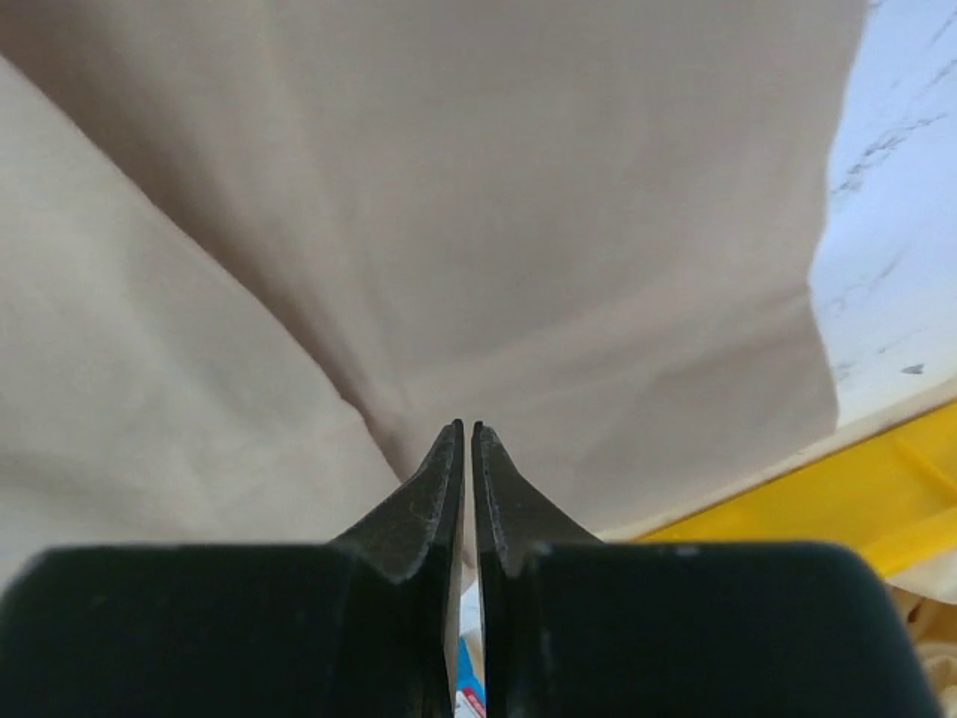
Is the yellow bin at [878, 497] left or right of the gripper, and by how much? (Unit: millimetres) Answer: Right: 188 mm
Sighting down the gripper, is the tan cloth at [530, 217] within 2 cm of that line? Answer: Nope
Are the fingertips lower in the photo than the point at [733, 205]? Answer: Yep
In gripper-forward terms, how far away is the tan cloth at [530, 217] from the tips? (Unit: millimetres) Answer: 50 mm
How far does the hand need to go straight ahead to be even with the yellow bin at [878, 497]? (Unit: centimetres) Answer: 4.3 cm
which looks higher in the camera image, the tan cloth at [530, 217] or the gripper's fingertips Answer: The tan cloth at [530, 217]
